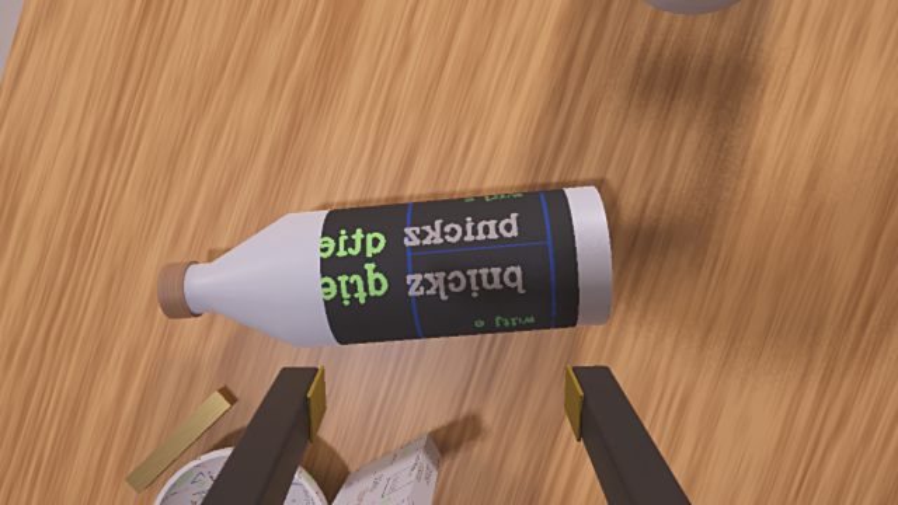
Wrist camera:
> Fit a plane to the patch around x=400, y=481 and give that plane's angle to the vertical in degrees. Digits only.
0
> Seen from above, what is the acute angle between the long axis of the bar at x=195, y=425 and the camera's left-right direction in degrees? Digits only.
44
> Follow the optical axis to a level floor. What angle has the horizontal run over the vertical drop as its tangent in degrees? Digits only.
4
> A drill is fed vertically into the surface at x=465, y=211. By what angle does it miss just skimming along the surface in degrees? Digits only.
37
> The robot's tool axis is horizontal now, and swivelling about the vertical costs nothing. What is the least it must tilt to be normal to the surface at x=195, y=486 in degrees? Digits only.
38
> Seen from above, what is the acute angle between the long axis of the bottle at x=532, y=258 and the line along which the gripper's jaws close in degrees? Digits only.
5
